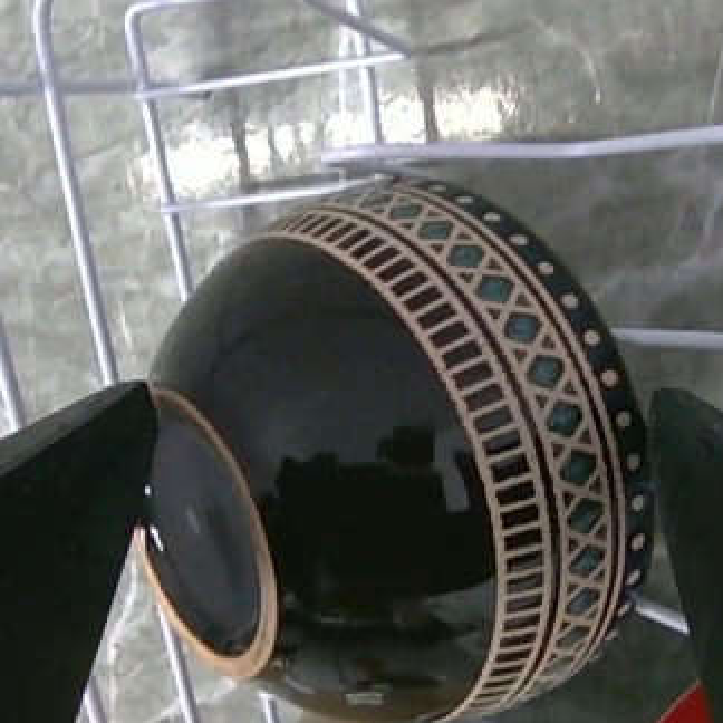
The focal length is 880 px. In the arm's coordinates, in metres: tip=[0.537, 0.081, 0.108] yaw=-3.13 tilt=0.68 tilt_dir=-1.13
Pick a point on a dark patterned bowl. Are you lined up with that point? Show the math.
Dark patterned bowl: pixel (398, 534)
Going straight down, the gripper lands at: (395, 405)
Offset right in the picture ≈ 0.006 m
Offset up in the picture ≈ -0.014 m
Picture right, in the arm's axes = (cos(yaw), sin(yaw)) = (cos(-3.13), sin(-3.13)) = (-1.000, -0.012)
Picture up, in the arm's axes = (-sin(yaw), cos(yaw)) = (0.012, -1.000)
Move = offset right * picture right + offset up * picture up = 0.006 * (-1.000, -0.012) + (-0.014) * (0.012, -1.000) = (-0.006, 0.014) m
New position = tip + move = (0.537, 0.081) + (-0.006, 0.014) = (0.531, 0.095) m
Distance to move = sqrt((-0.006)^2 + 0.014^2) = 0.015 m
Lined up (within 0.02 m)? 0.015 < 0.02, so yes
